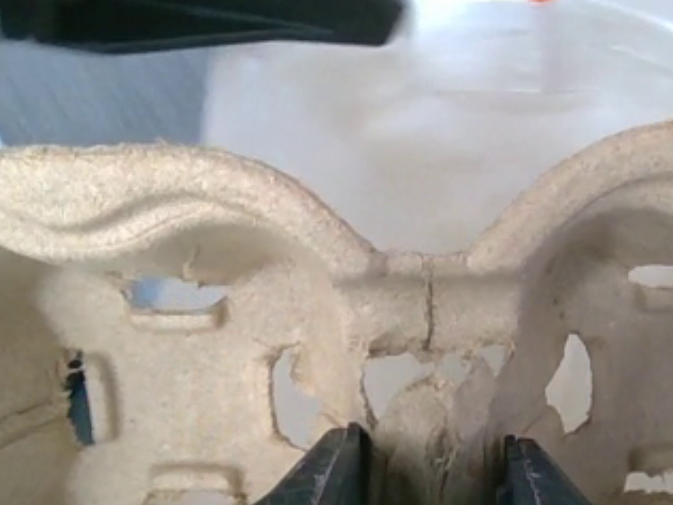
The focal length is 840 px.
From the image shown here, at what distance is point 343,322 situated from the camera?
0.436 ft

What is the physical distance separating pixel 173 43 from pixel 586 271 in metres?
0.101

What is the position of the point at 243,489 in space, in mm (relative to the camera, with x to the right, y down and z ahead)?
(-19, 50, 175)

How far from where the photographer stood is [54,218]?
137 mm

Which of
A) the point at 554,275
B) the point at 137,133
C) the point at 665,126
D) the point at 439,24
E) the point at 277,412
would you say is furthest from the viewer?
the point at 137,133

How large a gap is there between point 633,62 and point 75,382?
5.68 inches

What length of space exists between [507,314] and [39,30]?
10.6 centimetres

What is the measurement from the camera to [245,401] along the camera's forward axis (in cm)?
17.3

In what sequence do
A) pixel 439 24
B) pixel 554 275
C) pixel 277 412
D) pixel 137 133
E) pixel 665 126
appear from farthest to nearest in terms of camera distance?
pixel 137 133 → pixel 439 24 → pixel 277 412 → pixel 554 275 → pixel 665 126

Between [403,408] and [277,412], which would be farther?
[277,412]

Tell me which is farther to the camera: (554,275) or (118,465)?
(118,465)

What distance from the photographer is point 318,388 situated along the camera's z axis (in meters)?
0.159

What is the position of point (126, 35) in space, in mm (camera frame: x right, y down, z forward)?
(-42, -44, 185)

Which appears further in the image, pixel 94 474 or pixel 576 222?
pixel 94 474

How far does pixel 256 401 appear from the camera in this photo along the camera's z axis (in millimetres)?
173

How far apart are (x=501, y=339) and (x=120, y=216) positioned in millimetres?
62

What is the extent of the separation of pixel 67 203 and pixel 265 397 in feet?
0.192

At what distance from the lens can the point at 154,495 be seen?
178 mm

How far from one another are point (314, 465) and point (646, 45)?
0.127 metres

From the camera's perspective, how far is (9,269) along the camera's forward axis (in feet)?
0.522

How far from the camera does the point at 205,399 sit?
0.572 ft

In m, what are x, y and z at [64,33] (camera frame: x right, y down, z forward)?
(-0.052, -0.042, 0.178)

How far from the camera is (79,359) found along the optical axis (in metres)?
0.178
